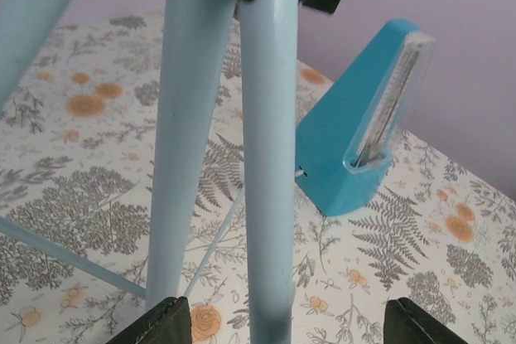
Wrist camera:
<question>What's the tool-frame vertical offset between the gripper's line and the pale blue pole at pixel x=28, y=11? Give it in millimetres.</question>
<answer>up 74</answer>
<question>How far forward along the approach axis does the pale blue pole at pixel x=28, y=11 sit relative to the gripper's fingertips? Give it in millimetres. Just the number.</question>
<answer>36</answer>
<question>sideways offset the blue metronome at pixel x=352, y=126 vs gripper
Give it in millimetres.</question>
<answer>right 64</answer>
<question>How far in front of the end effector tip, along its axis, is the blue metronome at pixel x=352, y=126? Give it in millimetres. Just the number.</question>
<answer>279</answer>
